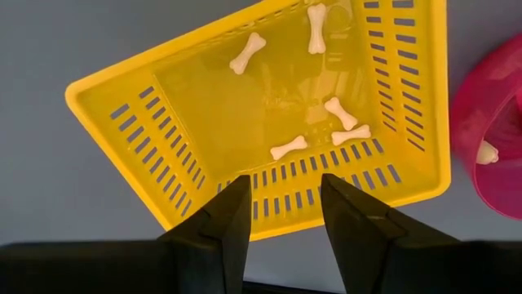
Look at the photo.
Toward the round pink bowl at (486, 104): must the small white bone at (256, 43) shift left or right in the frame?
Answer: Right
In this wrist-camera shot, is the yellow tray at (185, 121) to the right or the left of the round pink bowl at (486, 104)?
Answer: Left
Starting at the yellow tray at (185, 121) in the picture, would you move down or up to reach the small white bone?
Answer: Up
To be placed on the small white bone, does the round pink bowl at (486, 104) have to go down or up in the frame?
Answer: Up
